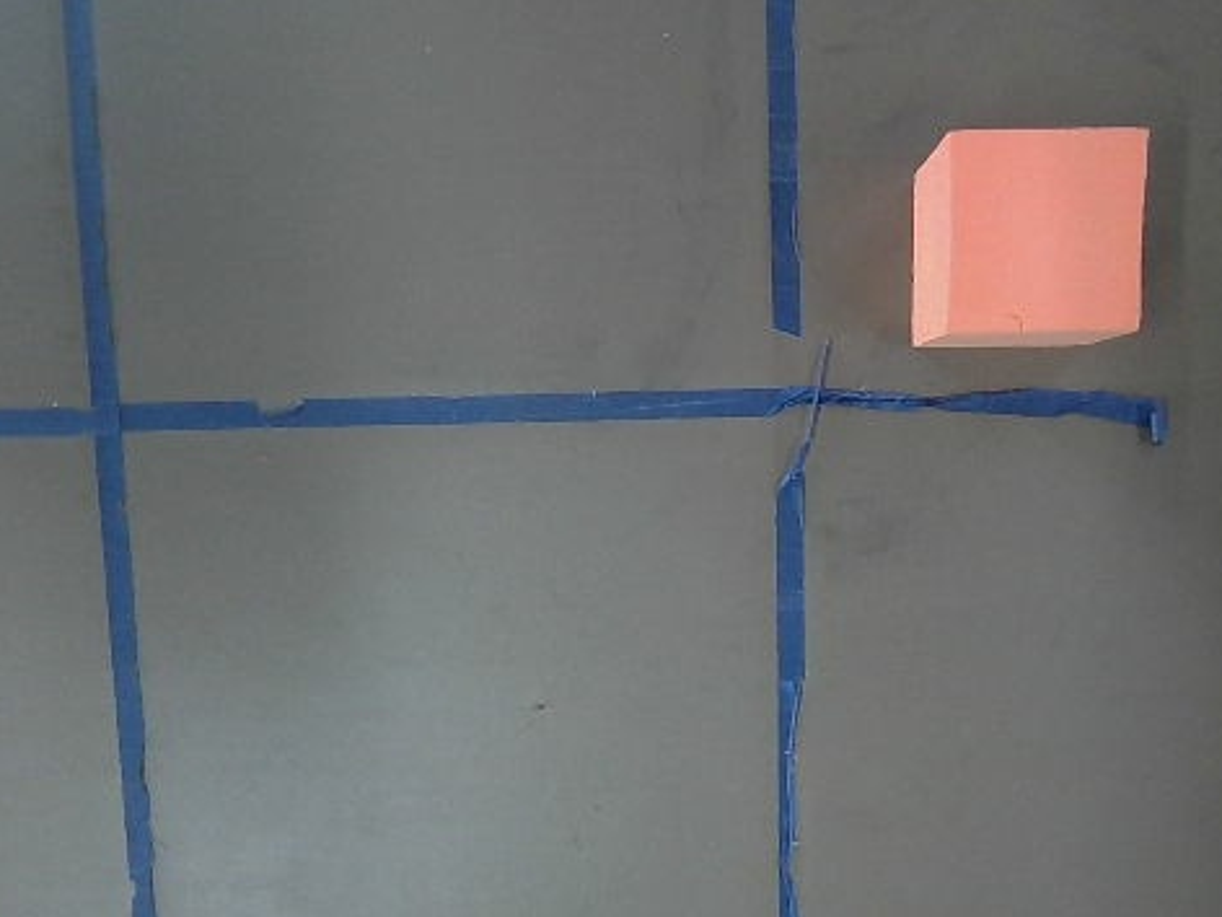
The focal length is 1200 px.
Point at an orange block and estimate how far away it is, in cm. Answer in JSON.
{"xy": [1023, 216], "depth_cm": 36.4}
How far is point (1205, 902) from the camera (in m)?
0.457
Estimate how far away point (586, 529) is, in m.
0.437
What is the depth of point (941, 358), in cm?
43.0
